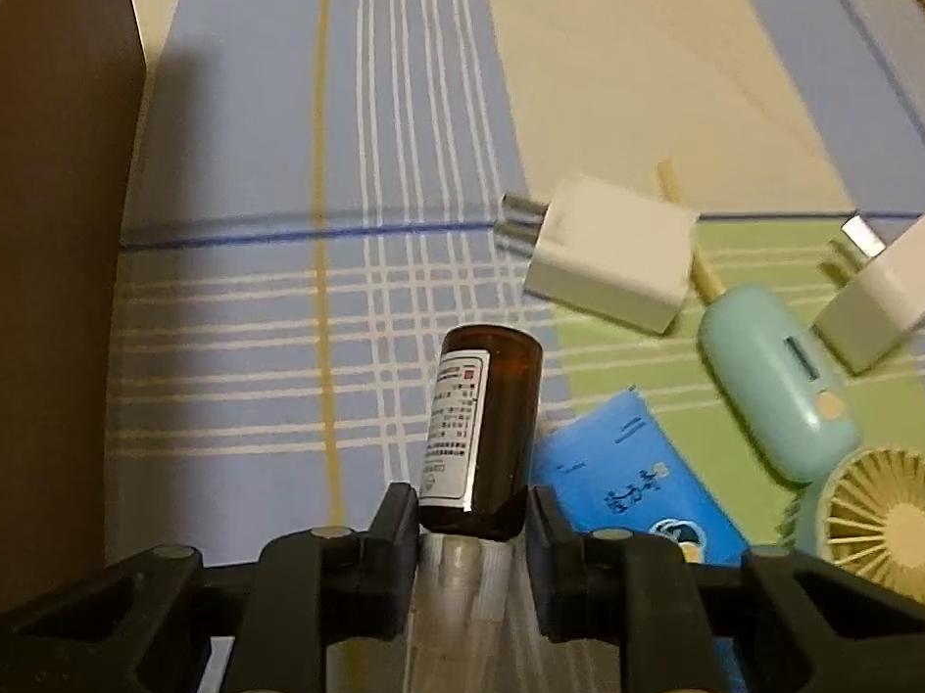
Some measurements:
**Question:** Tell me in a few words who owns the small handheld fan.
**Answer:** Can't tell from the photo.

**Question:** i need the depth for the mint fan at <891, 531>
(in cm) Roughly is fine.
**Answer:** It's about 18 cm away.

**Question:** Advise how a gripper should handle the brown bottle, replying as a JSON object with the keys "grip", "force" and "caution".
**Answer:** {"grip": "close the jaws on opposite sides of the body", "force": "gentle but firm", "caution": "it may be glass, so avoid squeezing hard or dropping it"}

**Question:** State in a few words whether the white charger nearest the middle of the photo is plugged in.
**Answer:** Unplugged, prongs exposed.

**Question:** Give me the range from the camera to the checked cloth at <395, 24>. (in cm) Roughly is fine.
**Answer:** Estimated at 30 cm.

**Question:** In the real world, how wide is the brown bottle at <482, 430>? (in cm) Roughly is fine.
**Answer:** It measures about 2 cm.

